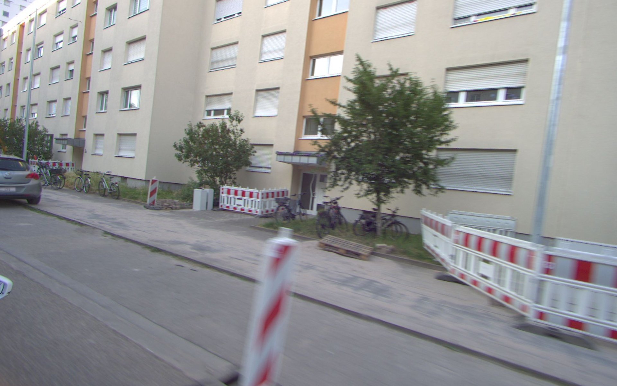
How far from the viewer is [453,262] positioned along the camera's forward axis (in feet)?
20.9

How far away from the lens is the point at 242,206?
14672 mm

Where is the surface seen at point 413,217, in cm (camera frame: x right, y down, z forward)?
(385, 58, 1178)

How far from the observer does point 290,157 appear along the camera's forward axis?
13763mm

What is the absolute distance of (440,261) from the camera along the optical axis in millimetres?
7410

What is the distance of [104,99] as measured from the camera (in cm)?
2162

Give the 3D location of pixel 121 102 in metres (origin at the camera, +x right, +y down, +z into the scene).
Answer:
(-11.85, -5.97, 19.91)

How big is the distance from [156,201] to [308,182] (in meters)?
7.18

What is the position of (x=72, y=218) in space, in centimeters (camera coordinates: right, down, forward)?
(-629, 44, 839)

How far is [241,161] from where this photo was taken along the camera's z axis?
14.8 metres

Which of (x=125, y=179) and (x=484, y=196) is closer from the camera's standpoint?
(x=484, y=196)

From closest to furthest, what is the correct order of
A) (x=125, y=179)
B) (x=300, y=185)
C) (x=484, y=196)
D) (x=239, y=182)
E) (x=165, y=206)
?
(x=484, y=196) → (x=165, y=206) → (x=300, y=185) → (x=239, y=182) → (x=125, y=179)

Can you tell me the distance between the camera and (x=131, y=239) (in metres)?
6.86

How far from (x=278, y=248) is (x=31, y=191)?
26.4ft

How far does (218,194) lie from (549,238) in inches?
499

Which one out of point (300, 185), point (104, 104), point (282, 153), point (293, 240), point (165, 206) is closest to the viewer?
point (293, 240)

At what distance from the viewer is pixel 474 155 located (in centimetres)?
1076

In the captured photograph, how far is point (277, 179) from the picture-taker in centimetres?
1560

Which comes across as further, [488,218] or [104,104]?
[104,104]

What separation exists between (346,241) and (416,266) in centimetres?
175

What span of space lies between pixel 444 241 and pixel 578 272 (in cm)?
301

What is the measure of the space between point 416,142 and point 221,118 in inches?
517

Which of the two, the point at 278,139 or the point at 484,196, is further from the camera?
the point at 278,139
